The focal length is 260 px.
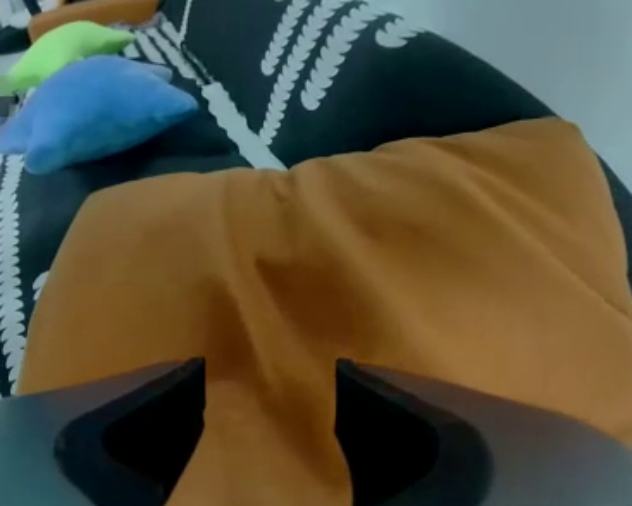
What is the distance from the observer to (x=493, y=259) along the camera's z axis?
0.128 metres

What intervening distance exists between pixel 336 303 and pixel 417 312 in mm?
42

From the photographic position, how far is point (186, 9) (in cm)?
56.1

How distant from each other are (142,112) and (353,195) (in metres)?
0.327

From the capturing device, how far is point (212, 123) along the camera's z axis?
466mm

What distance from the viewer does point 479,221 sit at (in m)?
0.134

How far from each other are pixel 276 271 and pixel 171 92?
13.18 inches

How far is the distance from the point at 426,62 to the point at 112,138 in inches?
16.28

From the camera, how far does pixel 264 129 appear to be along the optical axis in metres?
0.436

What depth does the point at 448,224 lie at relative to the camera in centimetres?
14.0

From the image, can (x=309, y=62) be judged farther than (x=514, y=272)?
Yes

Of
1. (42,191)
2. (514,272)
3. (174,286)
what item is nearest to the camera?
(514,272)

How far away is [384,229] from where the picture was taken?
15.1 centimetres

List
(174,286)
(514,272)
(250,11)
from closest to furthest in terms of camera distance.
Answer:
(514,272), (174,286), (250,11)

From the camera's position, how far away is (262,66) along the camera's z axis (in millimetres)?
394

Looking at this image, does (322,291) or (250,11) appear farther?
(250,11)

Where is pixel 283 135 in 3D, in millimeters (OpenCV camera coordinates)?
(-51, -196, 403)

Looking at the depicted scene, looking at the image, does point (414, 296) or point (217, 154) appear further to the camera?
point (217, 154)

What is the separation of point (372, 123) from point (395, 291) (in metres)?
0.233

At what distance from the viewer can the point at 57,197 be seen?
26.9 cm

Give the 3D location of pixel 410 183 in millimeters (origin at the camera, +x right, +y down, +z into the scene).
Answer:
(59, -42, 156)

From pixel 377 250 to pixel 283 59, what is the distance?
1.262 ft

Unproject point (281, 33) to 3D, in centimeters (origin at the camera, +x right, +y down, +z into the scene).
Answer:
(-4.5, -36.4, 34.5)
